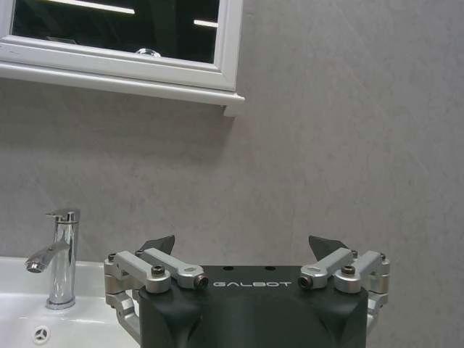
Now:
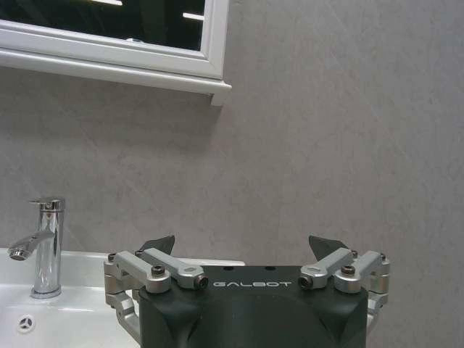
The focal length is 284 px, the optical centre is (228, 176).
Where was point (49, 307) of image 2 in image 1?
[63, 318]
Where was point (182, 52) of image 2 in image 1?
[194, 65]
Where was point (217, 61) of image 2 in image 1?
[230, 73]
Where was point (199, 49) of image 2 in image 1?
[211, 62]
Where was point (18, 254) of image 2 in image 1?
[35, 266]
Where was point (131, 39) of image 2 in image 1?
[143, 50]
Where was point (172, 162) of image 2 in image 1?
[185, 173]
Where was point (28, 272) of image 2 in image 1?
[44, 283]
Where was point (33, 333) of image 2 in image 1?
[48, 344]
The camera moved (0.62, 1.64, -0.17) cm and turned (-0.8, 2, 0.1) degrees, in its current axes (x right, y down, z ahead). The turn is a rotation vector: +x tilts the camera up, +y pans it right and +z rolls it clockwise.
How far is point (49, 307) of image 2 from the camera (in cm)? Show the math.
In image 1: (63, 318)
Lens distortion: small
With the camera's turn undone = (63, 318) rotated by (0.8, -2, -0.1) degrees = (51, 316)
Parallax in y = 316 - 307 = 9 px, too small to triangulate
Depth by eye ≈ 50.8 cm
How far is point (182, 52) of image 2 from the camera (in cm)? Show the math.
In image 1: (194, 65)
Lens distortion: small
With the camera's turn undone = (194, 65) rotated by (0.8, -2, -0.1) degrees = (183, 60)
Parallax in y = 60 - 52 = 8 px, too small to triangulate
Depth by eye ≈ 56.0 cm
